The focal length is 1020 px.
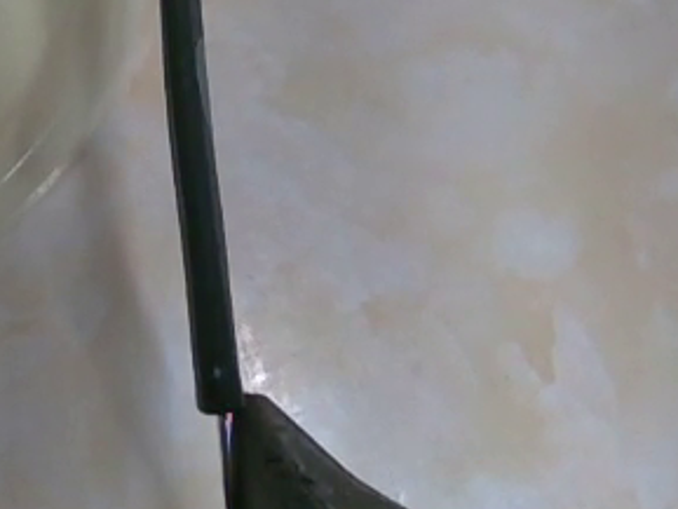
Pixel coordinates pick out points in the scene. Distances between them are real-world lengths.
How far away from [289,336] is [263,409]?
0.059 meters

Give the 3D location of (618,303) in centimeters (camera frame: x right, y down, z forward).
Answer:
(5.3, 1.0, 21.7)

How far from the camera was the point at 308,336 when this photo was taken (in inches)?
7.90

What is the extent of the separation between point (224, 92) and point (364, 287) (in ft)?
0.153

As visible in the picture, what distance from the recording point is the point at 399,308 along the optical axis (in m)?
0.206

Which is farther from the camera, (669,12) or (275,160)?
(669,12)

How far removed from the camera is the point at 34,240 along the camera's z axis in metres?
0.187

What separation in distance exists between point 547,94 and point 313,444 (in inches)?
4.43

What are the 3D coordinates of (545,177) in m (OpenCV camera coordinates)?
(0.039, -0.015, 0.214)

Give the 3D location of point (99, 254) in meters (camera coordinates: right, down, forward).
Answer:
(-0.046, 0.000, 0.191)

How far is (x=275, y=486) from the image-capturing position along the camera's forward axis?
0.117m

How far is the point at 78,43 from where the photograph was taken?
0.181 meters

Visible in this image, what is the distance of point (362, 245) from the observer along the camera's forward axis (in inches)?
8.03

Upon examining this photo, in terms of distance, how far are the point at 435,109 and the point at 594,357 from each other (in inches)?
2.30

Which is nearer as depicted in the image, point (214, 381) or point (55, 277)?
point (214, 381)

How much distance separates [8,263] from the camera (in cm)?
18.6

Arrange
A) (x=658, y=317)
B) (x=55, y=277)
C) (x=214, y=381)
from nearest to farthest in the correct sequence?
(x=214, y=381)
(x=55, y=277)
(x=658, y=317)

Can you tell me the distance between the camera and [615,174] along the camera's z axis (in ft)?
0.715

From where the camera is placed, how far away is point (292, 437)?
127 millimetres

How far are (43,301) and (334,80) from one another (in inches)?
2.80

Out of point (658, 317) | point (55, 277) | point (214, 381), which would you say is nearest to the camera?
point (214, 381)

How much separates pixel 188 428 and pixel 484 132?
0.082m
